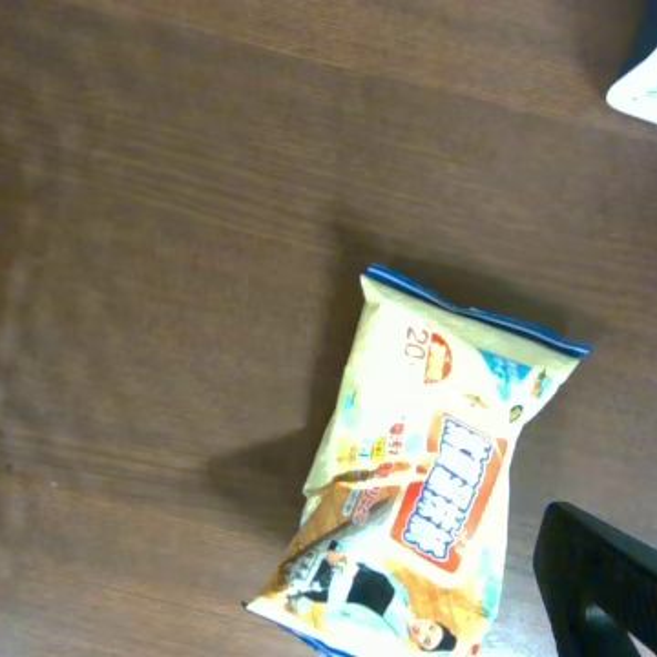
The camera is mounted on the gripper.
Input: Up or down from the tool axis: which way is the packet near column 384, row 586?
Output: It's down in the gripper's frame.
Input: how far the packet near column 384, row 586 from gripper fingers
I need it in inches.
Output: 9.8 inches in a straight line.
